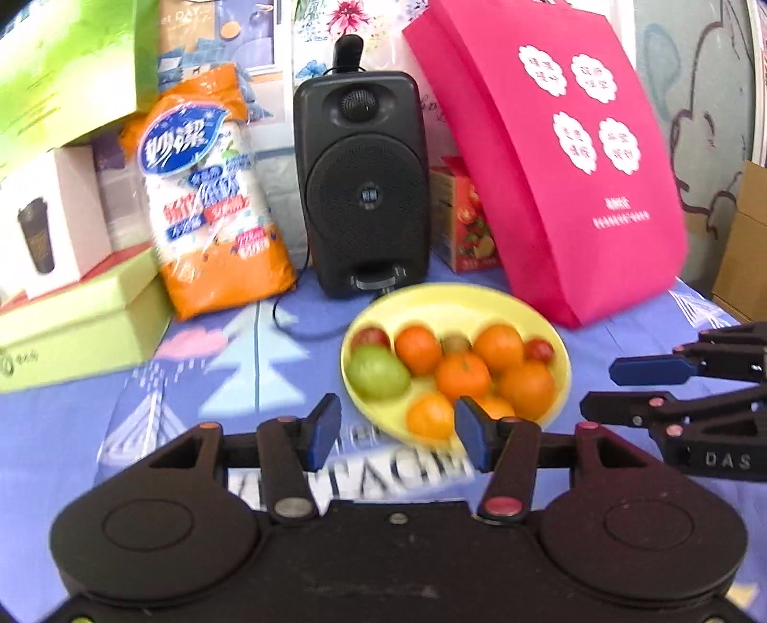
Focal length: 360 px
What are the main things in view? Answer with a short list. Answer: Fruit bowl, speaker, bags, boxes, gripper
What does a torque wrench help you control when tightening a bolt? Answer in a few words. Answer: How tightly it's turned
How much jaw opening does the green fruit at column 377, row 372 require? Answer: 4.6 centimeters
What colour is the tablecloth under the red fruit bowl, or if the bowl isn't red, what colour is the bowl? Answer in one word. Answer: Yellow
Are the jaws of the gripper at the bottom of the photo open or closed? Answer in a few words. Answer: They are open.
